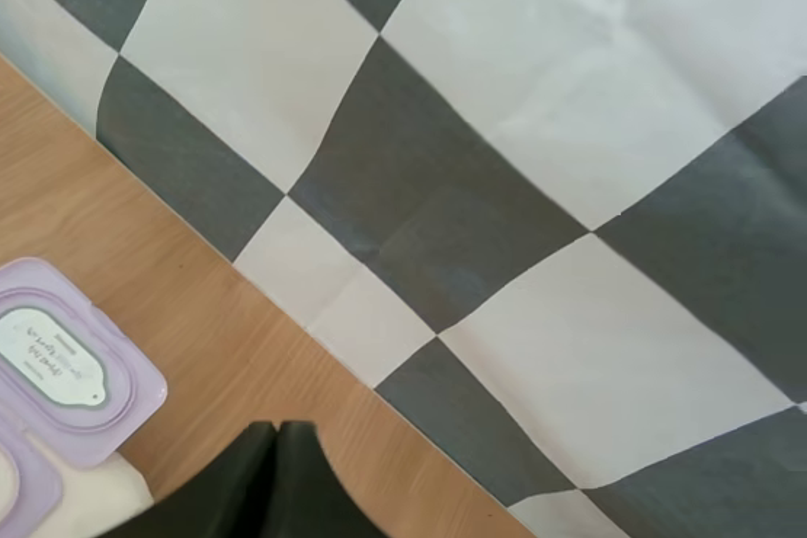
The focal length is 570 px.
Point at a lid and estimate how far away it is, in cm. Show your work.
Pixel: (51, 358)
Endpoints: (2, 400), (95, 308)
Apparent size = √((95 - 2)² + (400 - 308)²) = 131 px
Actual size ≈ 6.6 cm
Depth = focal length · actual size / apparent size = 570 · 6.6 / 131 = 28.7 cm
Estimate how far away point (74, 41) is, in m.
0.409
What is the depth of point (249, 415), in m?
0.398
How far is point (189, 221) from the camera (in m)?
0.453
